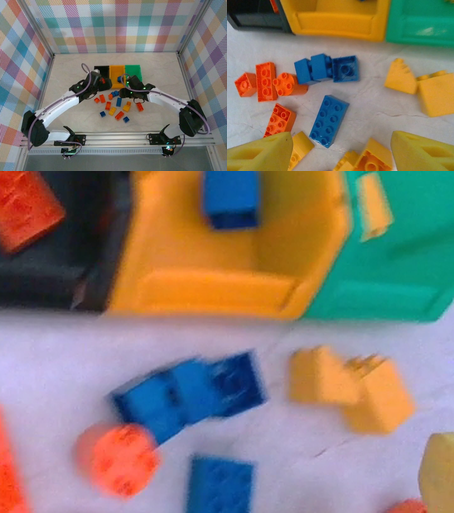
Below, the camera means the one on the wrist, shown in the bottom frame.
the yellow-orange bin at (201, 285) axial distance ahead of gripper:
163 millimetres
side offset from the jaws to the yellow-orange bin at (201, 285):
right by 17 millimetres
